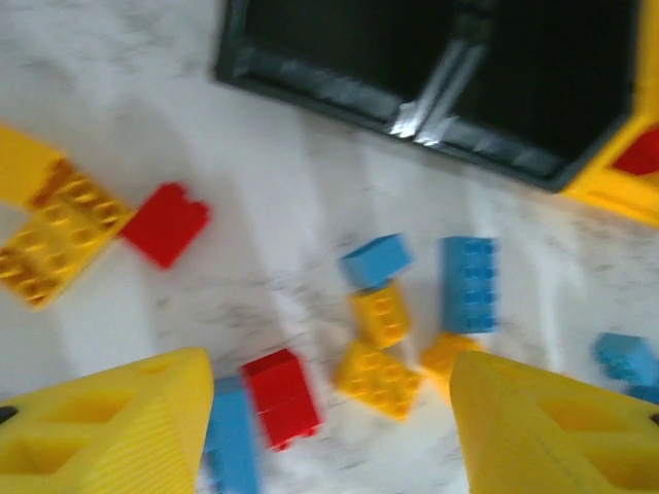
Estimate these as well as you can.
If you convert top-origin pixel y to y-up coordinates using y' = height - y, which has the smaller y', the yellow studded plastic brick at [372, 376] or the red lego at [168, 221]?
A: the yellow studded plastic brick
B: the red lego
A
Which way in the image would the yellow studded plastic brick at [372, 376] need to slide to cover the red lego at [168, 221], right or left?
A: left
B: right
A
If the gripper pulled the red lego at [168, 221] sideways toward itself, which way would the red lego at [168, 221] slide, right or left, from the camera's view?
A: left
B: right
B
